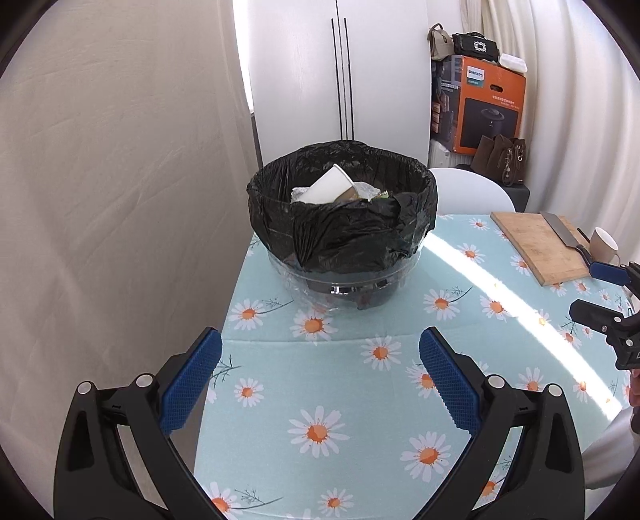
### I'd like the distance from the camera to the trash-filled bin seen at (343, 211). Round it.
21 centimeters

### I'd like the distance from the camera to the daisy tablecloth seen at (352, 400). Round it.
26 centimeters

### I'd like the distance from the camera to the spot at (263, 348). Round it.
32 centimeters

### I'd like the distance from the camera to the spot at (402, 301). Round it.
37 centimeters

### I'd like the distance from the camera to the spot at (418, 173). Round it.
32 centimeters

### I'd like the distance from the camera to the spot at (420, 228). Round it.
26 centimeters

